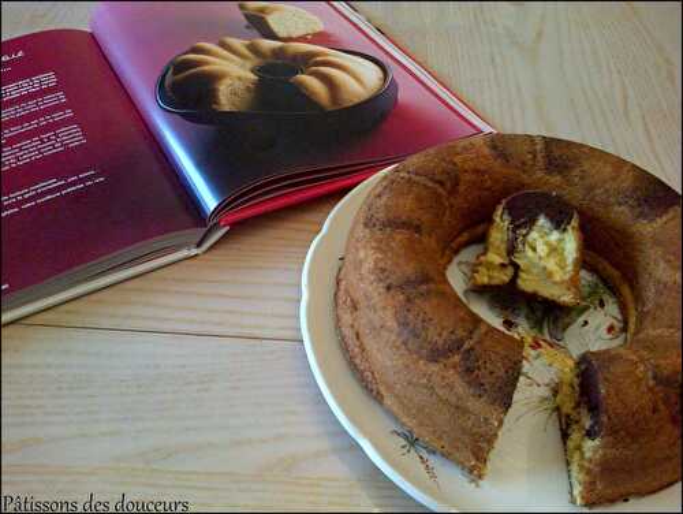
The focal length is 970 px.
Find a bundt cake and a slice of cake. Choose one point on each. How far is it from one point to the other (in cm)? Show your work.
Bundt cake: at (488, 361), depth ≈ 55.5 cm
Slice of cake: at (533, 248), depth ≈ 63.2 cm
Gap across the image ≈ 7.7 cm
Depth gap = 63.2 − 55.5 = 7.7 cm
Straight-line distance = √(gap across the image² + depth gap²) = √(7.7² + 7.7²) = 10.9 cm
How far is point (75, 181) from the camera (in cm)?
66.7
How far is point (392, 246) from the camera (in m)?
0.59
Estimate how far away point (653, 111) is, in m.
0.81
